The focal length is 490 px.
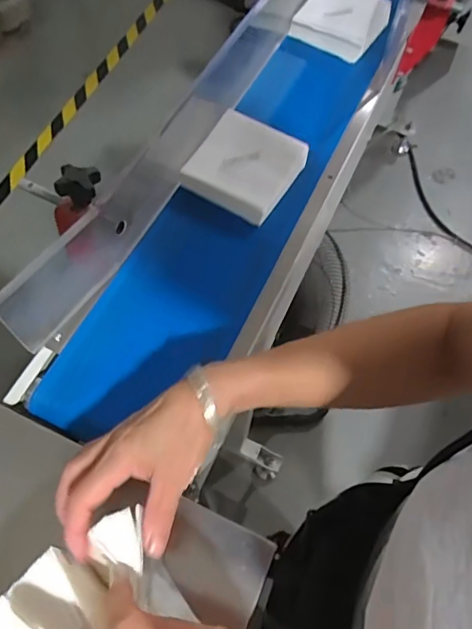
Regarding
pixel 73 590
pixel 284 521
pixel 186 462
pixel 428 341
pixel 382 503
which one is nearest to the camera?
pixel 73 590

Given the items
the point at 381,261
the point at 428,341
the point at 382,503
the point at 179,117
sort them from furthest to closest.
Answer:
the point at 381,261 → the point at 179,117 → the point at 382,503 → the point at 428,341

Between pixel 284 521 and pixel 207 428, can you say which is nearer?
pixel 207 428

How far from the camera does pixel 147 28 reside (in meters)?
2.007

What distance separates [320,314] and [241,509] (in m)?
0.542

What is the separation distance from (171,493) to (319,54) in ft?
2.150

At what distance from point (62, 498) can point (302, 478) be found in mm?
1012

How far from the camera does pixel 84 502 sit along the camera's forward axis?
1.106ft

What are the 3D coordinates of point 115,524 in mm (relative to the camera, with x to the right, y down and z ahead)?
(-80, 139, 323)

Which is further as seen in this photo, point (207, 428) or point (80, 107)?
point (80, 107)

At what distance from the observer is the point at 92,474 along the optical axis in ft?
1.120

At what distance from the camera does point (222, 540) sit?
0.414 meters

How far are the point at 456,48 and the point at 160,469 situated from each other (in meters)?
2.090

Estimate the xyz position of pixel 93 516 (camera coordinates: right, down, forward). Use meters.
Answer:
(-0.099, 0.140, 0.337)

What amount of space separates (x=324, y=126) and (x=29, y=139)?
1729 mm

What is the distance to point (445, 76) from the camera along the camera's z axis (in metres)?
1.958

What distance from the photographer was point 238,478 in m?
1.258

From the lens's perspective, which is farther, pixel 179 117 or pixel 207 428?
pixel 179 117

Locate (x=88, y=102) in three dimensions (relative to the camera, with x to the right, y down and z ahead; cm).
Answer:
(-55.8, -80.2, 183.7)

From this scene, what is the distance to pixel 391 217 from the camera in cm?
164.8

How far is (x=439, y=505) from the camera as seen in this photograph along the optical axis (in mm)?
249

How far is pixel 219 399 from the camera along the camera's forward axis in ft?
1.165

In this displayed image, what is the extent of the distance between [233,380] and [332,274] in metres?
0.832
